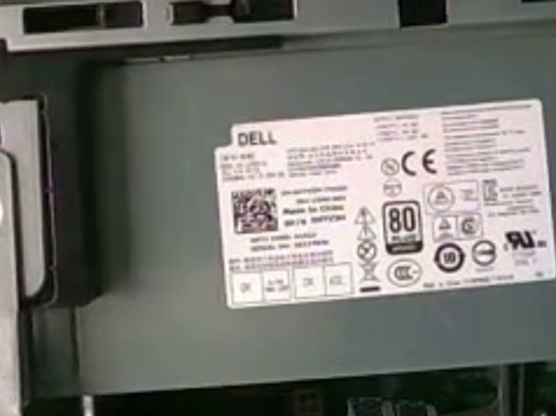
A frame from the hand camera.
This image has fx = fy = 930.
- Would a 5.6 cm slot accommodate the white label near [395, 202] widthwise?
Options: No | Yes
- Yes
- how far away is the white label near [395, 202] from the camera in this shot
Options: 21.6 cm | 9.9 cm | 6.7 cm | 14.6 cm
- 21.6 cm
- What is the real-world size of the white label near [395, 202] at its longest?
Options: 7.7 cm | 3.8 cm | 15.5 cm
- 7.7 cm
